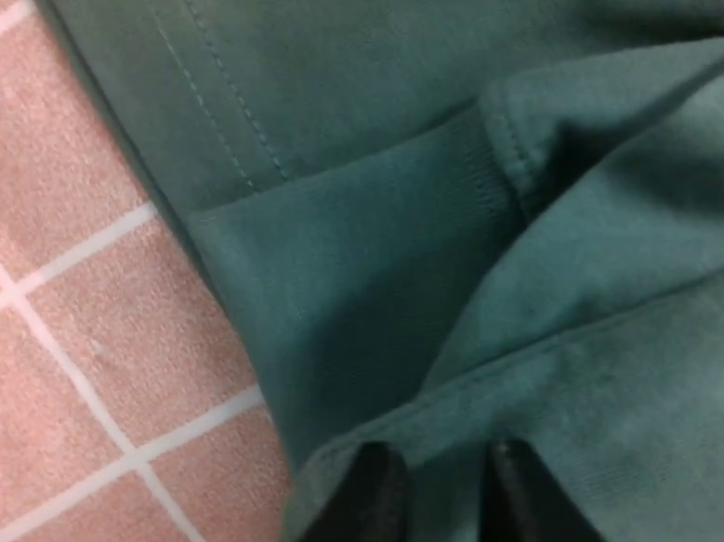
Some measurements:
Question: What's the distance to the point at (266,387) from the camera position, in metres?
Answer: Approximately 0.149 m.

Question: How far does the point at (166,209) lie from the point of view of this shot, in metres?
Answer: The point at (166,209) sits about 0.152 m away.

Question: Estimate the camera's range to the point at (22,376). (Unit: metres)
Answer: I'd estimate 0.165 m.

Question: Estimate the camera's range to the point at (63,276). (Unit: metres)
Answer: That's 0.159 m.

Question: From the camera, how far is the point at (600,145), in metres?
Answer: 0.127 m or so.

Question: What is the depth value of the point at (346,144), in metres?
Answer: The camera is 0.141 m from the point at (346,144).

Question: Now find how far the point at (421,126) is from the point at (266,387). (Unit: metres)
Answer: Straight line: 0.053 m.

